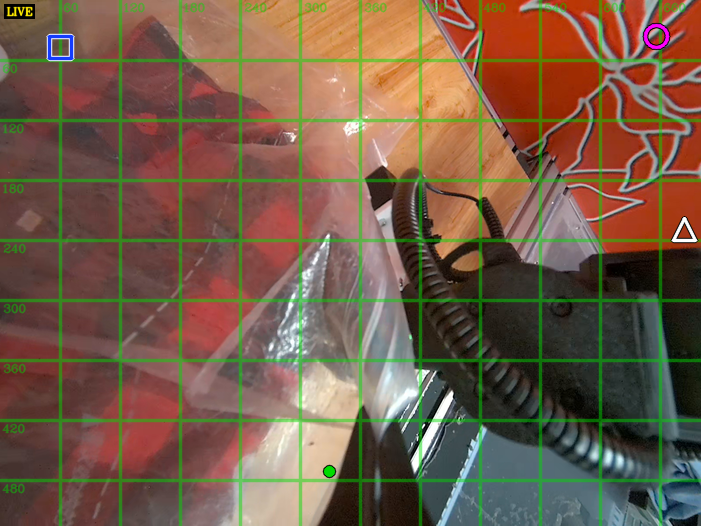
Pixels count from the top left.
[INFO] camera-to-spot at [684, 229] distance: 17.1 in
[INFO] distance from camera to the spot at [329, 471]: 11.0 in
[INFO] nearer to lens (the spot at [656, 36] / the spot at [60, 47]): the spot at [60, 47]
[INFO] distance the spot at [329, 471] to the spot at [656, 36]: 23.5 in
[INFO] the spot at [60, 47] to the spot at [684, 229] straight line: 31.0 in
